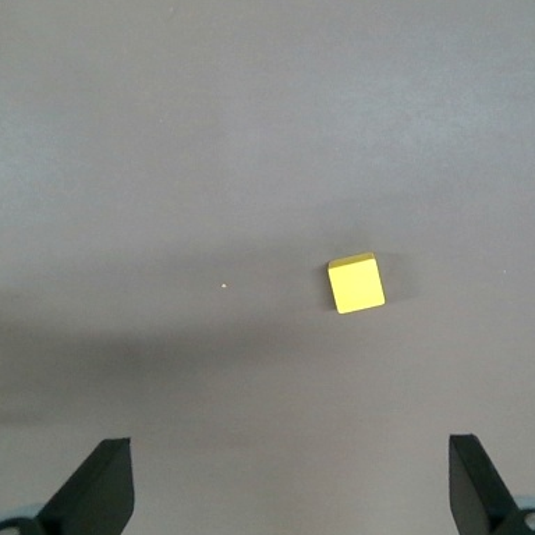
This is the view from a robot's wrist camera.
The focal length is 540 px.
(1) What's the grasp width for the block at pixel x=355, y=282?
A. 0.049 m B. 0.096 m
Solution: A.
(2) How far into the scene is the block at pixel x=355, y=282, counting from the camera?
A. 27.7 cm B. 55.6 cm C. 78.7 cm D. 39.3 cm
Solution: B.
